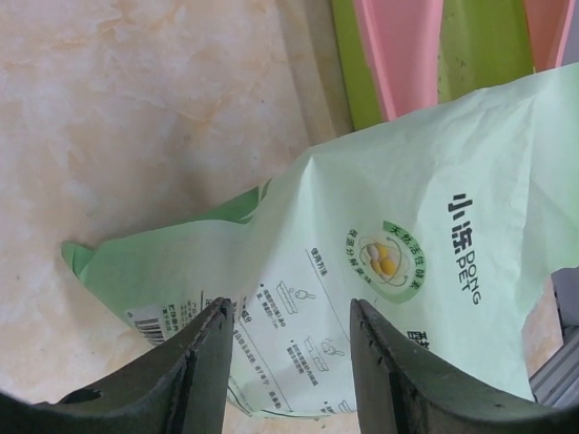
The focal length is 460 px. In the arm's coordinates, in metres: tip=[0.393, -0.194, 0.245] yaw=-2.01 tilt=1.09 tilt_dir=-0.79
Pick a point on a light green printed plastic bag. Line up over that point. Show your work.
Light green printed plastic bag: pixel (424, 215)
Where the gripper would land: (151, 307)
Gap right in the image ≈ 0.092 m
Gap up in the image ≈ 0.046 m
Image right, in the arm's axes = (cos(yaw), sin(yaw)) = (cos(-2.01), sin(-2.01)) = (-0.425, -0.905)
Image up, in the arm's axes = (-sin(yaw), cos(yaw)) = (0.905, -0.425)
Move = gap right × image right + gap up × image up = 0.092 × (-0.425, -0.905) + 0.046 × (0.905, -0.425) = (0.003, -0.103) m
New position = tip + move = (0.393, -0.194) + (0.003, -0.103) = (0.396, -0.297) m
Length of the move = √(0.003² + (-0.103)²) = 0.103 m
Lined up already (within 0.02 m)? 0.103 ≥ 0.02, so no
